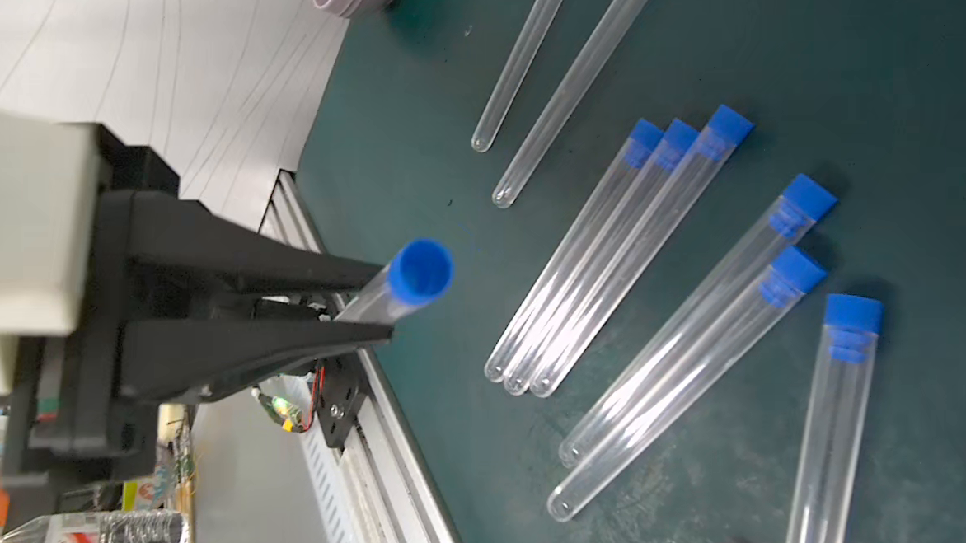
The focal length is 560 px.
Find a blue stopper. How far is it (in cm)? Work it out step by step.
Pixel: (421, 266)
Opposite edges: (398, 299), (444, 247)
Apparent span = sqrt((444 - 398)^2 + (299 - 247)^2) = 69 px
Actual span: about 1.9 cm
Depth = focal length * actual span / apparent span = 560 * 1.9 / 69 = 15.4 cm
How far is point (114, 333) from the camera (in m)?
0.142
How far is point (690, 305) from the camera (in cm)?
24.0
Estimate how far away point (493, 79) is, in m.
0.396
